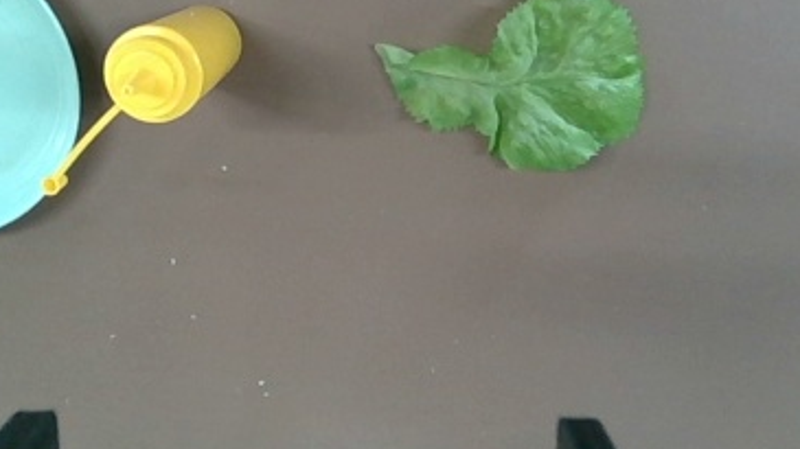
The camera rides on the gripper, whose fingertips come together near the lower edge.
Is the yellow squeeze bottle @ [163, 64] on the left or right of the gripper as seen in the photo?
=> Left.
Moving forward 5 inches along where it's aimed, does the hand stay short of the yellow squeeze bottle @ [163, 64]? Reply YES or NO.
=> YES.
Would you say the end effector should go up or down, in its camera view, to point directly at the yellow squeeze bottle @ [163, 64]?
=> Up.
